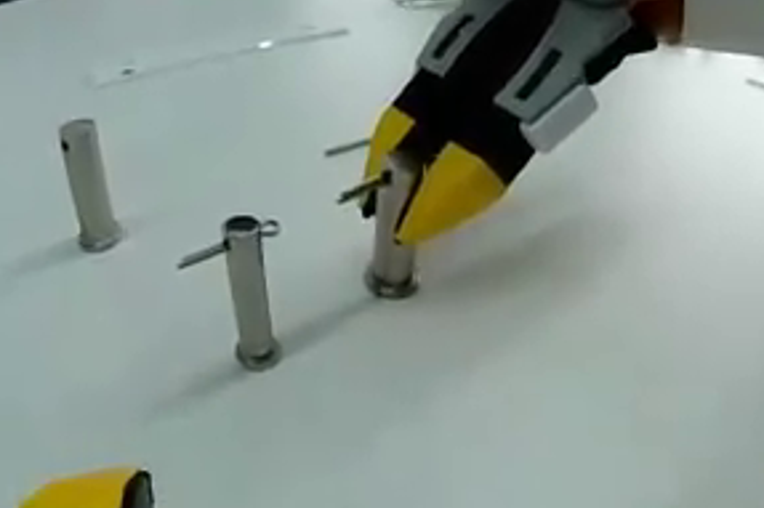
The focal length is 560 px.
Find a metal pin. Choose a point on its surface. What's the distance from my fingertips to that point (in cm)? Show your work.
Where the fingertips would meet: at (473, 495), depth ≈ 11.6 cm
Metal pin: at (389, 275), depth ≈ 25.2 cm
Ahead = object depth − fingertip depth = 25.2 − 11.6 = 13.6 cm
Right of the fingertips ≈ -3.4 cm
Down from the fingertips ≈ -4.0 cm
Distance = √(ahead² + right² + down²) = √(13.6² + (-3.4)² + (-4.0)²) = 14.6 cm
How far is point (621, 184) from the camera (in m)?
0.383
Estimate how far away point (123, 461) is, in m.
0.161
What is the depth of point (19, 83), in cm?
40.8
